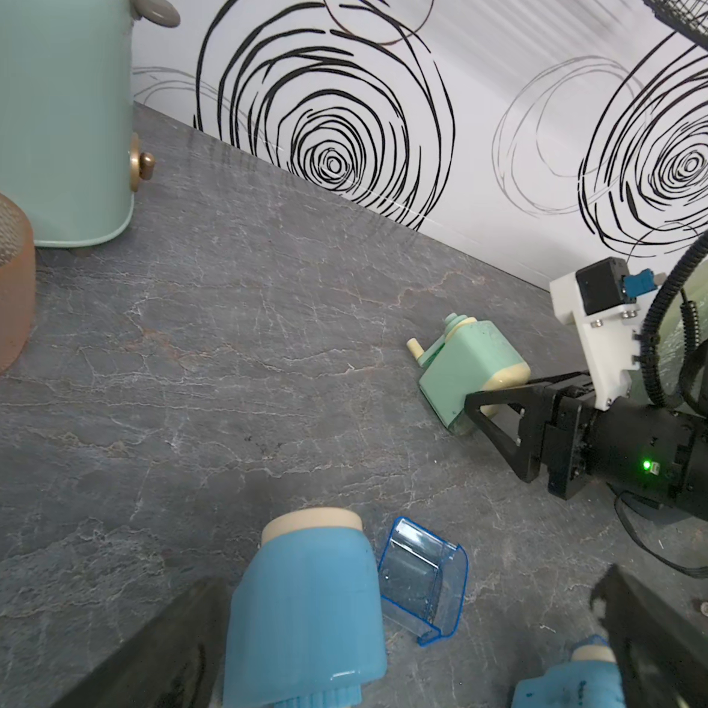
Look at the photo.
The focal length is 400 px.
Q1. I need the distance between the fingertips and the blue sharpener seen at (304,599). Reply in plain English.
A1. The distance from the fingertips to the blue sharpener seen at (304,599) is 3.5 in.

